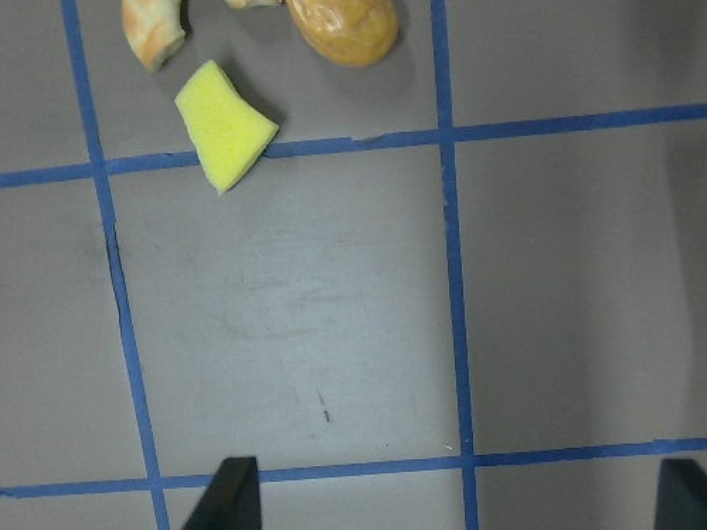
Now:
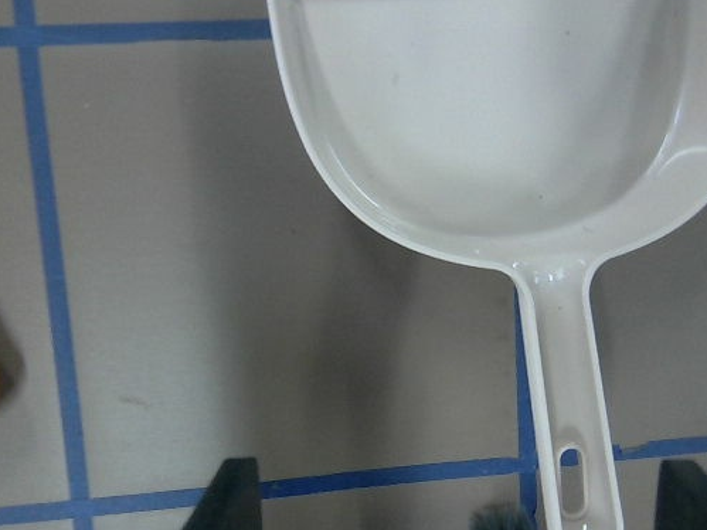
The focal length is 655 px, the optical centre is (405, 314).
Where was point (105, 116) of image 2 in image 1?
out of view
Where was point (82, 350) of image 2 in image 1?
[449, 4]
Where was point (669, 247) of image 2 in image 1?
out of view
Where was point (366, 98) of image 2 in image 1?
out of view
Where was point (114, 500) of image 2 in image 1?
[472, 128]
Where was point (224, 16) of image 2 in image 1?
out of view
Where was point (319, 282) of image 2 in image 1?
out of view
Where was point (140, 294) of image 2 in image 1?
out of view
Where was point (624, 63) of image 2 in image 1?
out of view
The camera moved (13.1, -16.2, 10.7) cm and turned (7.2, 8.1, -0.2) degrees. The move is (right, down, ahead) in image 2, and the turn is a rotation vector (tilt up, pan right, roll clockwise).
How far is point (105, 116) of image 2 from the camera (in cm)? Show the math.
Match in image 1: out of view, so can't triangulate
Estimated depth ~ 32.9 cm
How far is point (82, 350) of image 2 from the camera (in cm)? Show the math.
Match in image 1: (449, 4)
Lens distortion: small
Corrected for the turn = (449, 4) rotated by (-7.2, -8.1, 0.2) degrees = (357, 100)
Shift in x = 357 - 82 = 275 px
Pixels from centre = 357 - 405 = -48 px
Depth = (focal length * move right - pixels from centre * move ahead) / shift = (655 * 13.1 - (-48) * 10.7) / 275 = (8580.5 - (-513.6)) / 275 = 9094.1 / 275 = 33.1 cm
